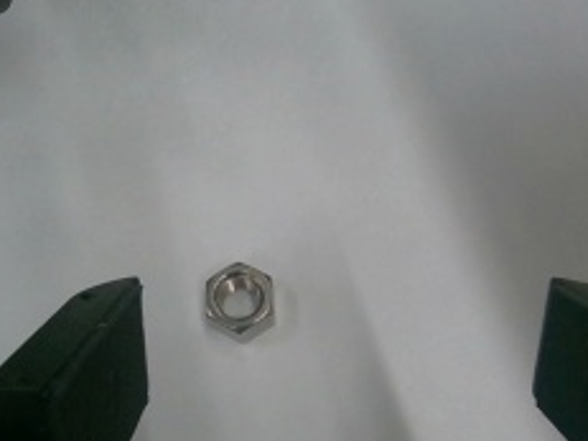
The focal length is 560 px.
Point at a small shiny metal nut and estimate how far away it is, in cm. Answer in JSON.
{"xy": [240, 291], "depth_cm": 17.9}
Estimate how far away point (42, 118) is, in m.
0.21
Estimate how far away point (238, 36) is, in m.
0.22
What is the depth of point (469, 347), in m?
0.17
